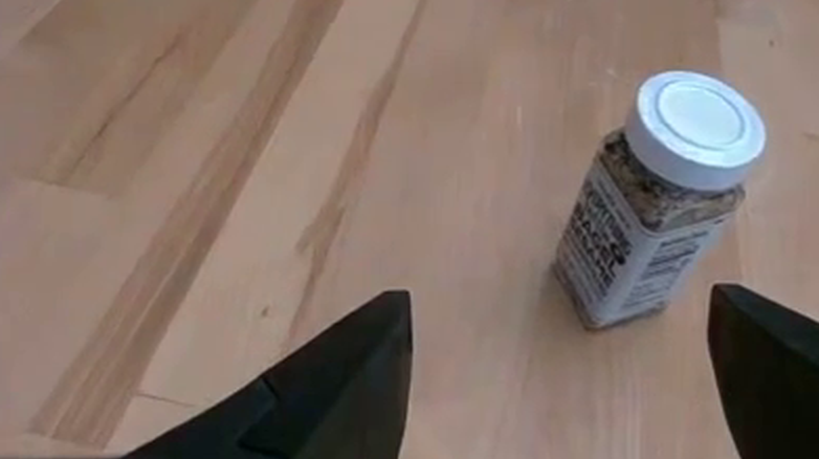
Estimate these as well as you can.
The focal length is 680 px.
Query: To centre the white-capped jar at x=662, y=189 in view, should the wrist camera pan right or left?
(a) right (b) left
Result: (a) right
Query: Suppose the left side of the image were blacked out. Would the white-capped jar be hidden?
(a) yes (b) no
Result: (b) no
